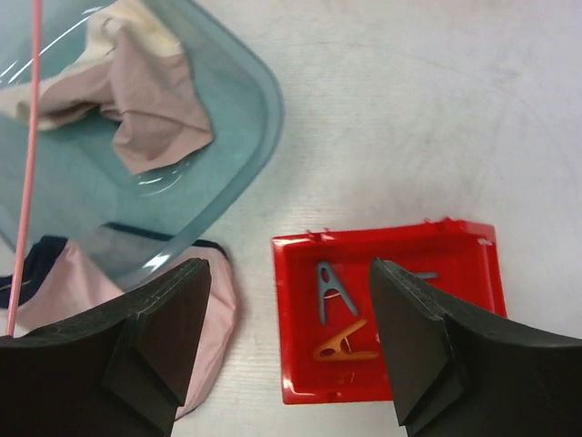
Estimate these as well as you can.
Can you tell me whether the red tray located at (x=300, y=373) or the orange pin located at (x=341, y=346) is farther from the gripper's fingertips? Format: JSON
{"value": "orange pin"}
Straight-line check: does the blue pin located at (x=326, y=289) lie more than 0.25m from the fingertips? Format: JSON
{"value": false}
